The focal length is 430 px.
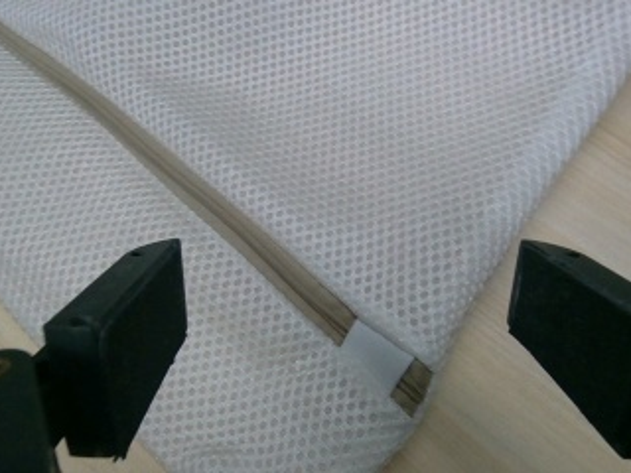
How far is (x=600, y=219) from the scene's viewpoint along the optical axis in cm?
16.7

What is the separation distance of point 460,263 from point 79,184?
6.45 inches

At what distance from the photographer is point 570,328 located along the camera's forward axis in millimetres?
80

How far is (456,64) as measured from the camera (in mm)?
187

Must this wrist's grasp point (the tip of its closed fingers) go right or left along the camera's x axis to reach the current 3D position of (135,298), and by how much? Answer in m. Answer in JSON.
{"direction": "left", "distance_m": 0.038}

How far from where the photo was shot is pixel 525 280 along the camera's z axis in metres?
0.093

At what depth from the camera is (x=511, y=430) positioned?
15.1 centimetres

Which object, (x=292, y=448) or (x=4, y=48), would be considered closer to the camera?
(x=292, y=448)

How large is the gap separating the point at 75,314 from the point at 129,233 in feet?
0.408

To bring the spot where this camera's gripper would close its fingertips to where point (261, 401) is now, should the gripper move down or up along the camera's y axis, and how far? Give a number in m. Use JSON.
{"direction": "down", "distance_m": 0.054}

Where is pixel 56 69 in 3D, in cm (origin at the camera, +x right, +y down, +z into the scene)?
(-12.5, -8.1, 20.4)

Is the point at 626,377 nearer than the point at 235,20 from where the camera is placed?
Yes

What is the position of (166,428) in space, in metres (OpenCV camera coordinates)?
(-0.055, 0.071, 0.157)

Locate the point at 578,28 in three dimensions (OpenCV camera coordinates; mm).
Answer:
(111, -88, 181)

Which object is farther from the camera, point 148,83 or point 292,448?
point 148,83

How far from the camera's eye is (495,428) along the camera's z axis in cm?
15.2

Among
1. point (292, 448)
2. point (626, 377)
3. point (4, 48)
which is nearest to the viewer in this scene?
point (626, 377)

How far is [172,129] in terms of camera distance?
186 millimetres

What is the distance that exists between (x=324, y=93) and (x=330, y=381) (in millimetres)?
122

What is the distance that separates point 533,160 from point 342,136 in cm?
7.8

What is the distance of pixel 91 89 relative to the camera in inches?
7.78

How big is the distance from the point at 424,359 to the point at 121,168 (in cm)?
15.0

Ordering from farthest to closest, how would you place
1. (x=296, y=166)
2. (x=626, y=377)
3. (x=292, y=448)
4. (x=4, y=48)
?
(x=4, y=48) → (x=296, y=166) → (x=292, y=448) → (x=626, y=377)

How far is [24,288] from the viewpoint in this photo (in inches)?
7.12

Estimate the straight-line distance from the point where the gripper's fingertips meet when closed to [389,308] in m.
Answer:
0.054

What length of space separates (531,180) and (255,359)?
128mm

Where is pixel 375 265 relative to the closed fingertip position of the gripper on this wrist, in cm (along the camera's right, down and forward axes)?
(1.5, 0.4, 5.2)
